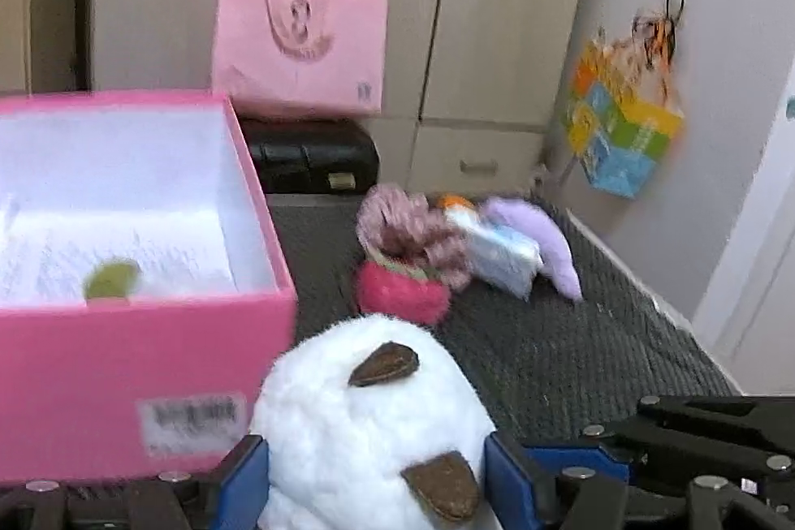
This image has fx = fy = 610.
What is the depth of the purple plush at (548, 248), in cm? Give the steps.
Physical span ≈ 9.5 cm
Edge pixels: (499, 198), (579, 280)
Span in the image = sqrt((579 - 499)^2 + (280 - 198)^2) = 115 px
Distance = focal length * physical span / span in the image = 610 * 9.5 / 115 = 50.4 cm
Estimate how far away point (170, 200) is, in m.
0.487
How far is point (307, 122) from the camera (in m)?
1.100
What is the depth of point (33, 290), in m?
0.382
